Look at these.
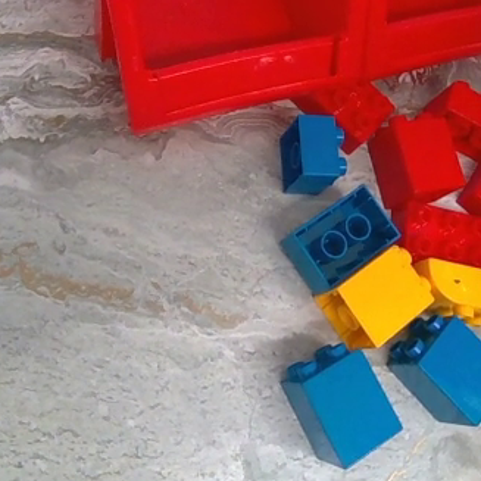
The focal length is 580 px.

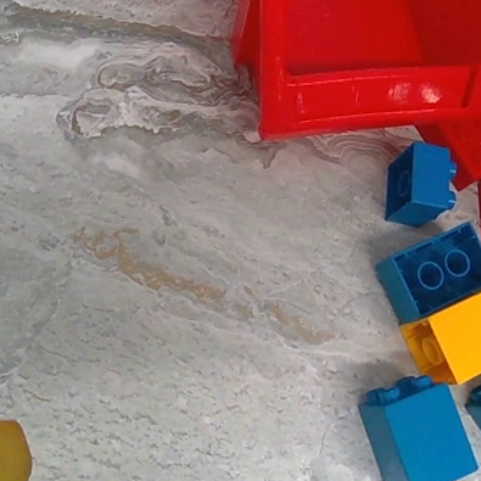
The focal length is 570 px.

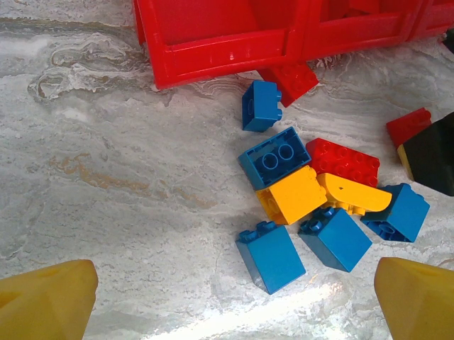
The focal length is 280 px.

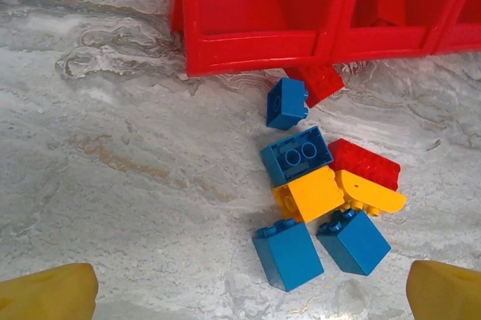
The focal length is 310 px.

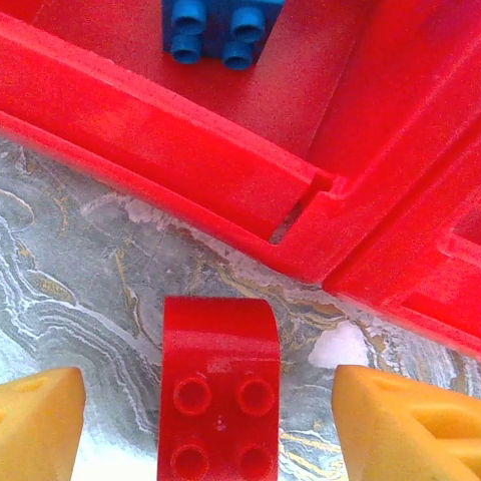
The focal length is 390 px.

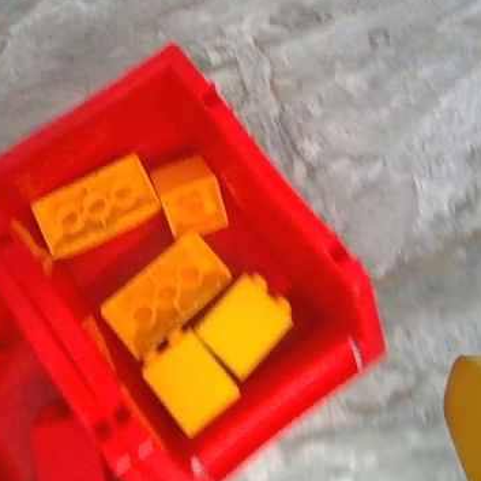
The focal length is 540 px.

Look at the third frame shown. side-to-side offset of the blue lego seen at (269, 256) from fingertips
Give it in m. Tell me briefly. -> Estimate: 0.025 metres to the right.
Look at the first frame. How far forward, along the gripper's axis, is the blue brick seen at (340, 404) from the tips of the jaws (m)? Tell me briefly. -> Approx. 0.108 metres.
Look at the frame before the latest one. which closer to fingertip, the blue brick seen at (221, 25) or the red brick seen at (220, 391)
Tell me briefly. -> That would be the red brick.
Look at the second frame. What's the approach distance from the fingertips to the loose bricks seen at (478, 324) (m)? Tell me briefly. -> Looks like 0.143 metres.
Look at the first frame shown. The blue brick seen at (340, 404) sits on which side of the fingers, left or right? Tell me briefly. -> Easy: right.
